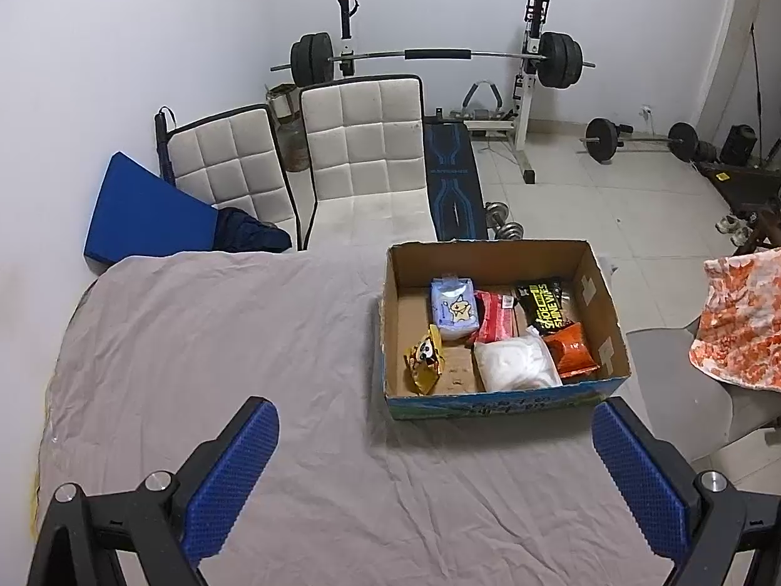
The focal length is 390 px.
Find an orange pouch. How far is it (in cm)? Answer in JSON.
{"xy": [572, 354], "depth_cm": 55.6}
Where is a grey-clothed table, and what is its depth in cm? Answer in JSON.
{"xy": [231, 350], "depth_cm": 60.5}
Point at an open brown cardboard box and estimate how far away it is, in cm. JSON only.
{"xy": [503, 322], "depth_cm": 61.8}
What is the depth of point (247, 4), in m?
1.38
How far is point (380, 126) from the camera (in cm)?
117.4
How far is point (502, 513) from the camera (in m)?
0.46
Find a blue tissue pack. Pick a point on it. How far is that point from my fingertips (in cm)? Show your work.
Where the fingertips would meet: at (432, 386), depth ≈ 13.1 cm
Blue tissue pack: at (454, 305), depth ≈ 62.8 cm
Ahead = object depth - fingertip depth = 62.8 - 13.1 = 49.7 cm
Right of the fingertips ≈ 3.5 cm
Down from the fingertips ≈ -0.4 cm
Total distance = sqrt(ahead^2 + right^2 + down^2) = sqrt(49.7^2 + 3.5^2 + (-0.4)^2) = 49.8 cm
